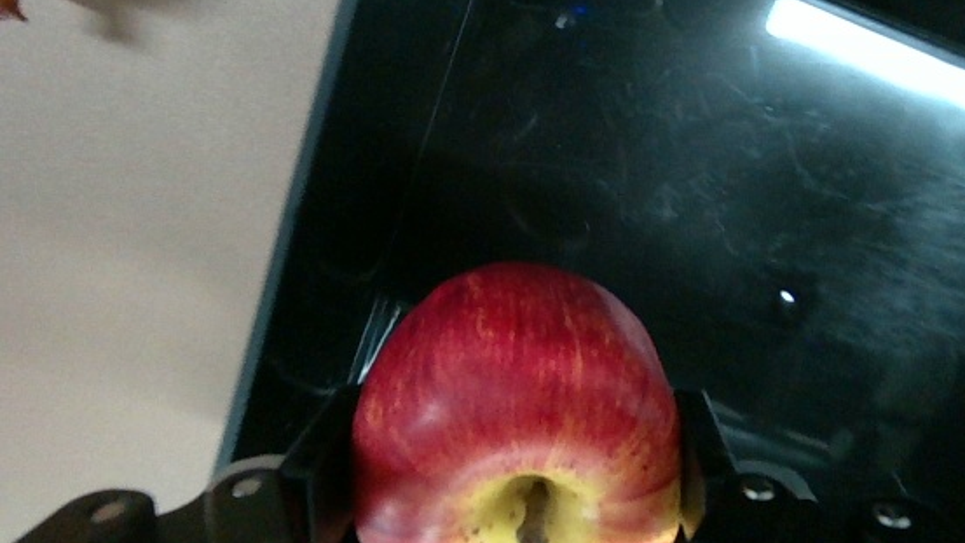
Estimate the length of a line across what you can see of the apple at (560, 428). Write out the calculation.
Actual size ≈ 6.4 cm
Endpoints: (353, 428), (681, 428)
Apparent size = 681 - 353 = 328 px
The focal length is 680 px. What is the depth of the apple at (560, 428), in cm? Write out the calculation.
Depth = focal length * actual size / apparent size = 680 * 6.4 / 328 = 13.3 cm
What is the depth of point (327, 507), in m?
0.125
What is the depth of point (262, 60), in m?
0.246
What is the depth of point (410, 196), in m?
0.257
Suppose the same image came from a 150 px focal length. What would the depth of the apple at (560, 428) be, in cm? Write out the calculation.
Depth = focal length * actual size / apparent size = 150 * 6.4 / 328 = 2.9 cm
